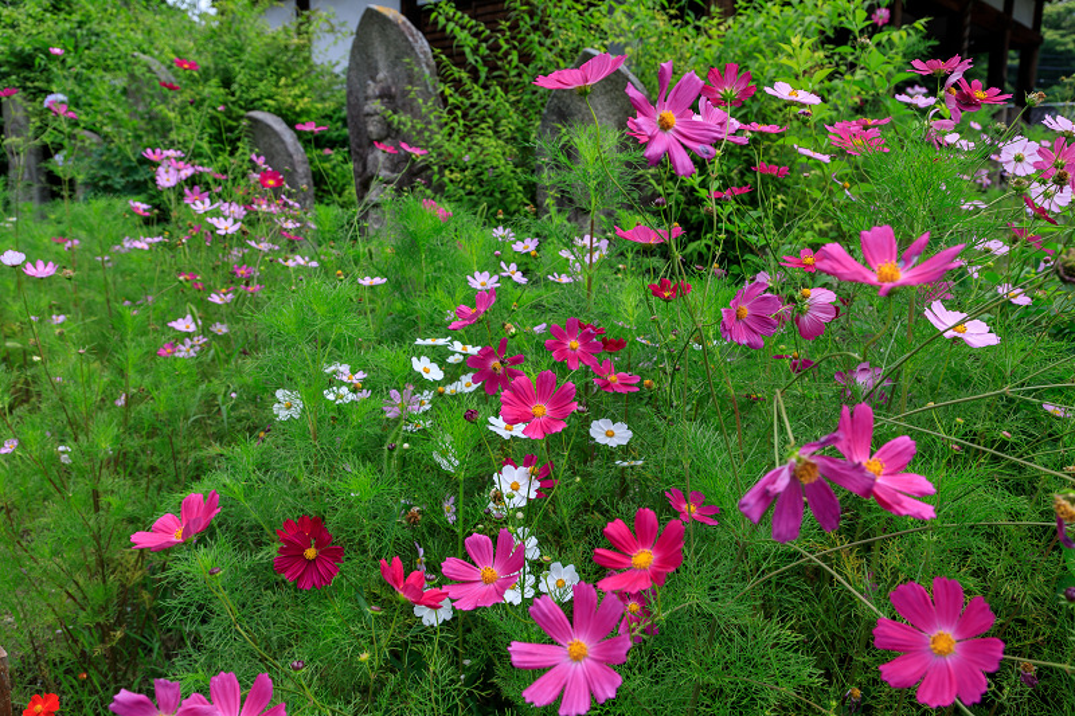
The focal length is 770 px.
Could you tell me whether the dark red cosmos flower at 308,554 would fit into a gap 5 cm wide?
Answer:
Nope
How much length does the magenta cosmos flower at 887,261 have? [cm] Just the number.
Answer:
9.2
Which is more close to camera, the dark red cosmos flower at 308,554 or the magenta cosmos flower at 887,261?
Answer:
magenta cosmos flower
